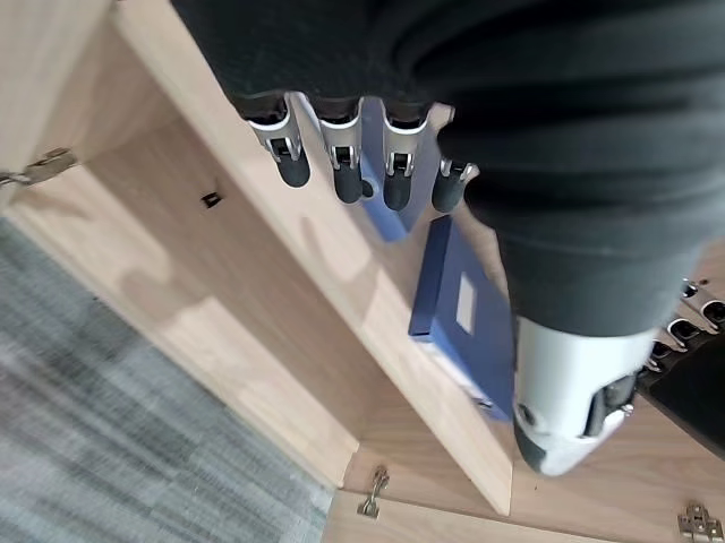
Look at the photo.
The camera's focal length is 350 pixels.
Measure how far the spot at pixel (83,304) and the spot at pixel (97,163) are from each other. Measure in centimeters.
21.6 cm
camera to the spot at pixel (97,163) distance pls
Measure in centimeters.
53.1 cm
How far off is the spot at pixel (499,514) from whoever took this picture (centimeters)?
61.1 cm
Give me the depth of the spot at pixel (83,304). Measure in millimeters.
546 mm
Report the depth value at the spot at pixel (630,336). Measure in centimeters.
6.3 cm
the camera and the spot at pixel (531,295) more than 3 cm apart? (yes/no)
Yes
